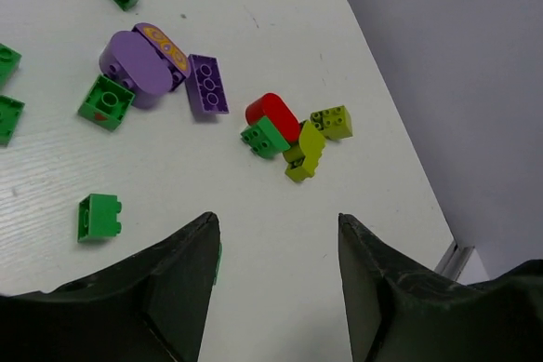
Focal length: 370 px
Which way should the gripper move sideways to back away from the green brick located at column 99, row 208, left or right, from the camera's view?
Answer: right
After mirroring the image top-to-bottom, which would appear higher, the green lego located at column 106, row 104 or the green brick located at column 99, row 208?
Answer: the green brick
Would a gripper starting at the right edge of the image have more or less risk of hitting the purple brick located at column 128, row 60 than one at the left edge?
Answer: less
For the green brick located at column 99, row 208 to be deleted by the crop, which half of the frame should be trimmed off, right or left?
Answer: left
